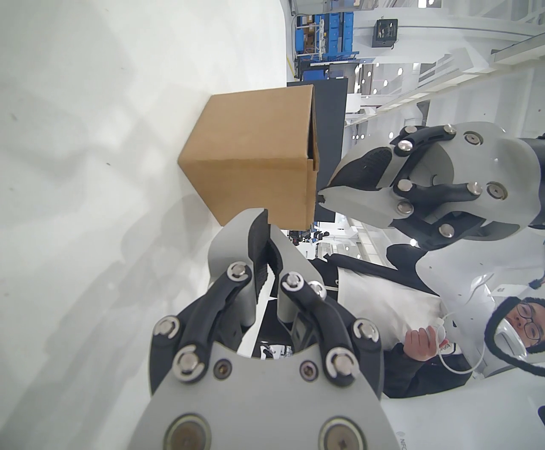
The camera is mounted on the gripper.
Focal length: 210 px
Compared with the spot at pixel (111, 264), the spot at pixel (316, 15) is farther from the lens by 4764 millimeters.
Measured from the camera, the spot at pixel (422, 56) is 4855 millimeters away.
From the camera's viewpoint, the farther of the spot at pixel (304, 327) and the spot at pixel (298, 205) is the spot at pixel (298, 205).
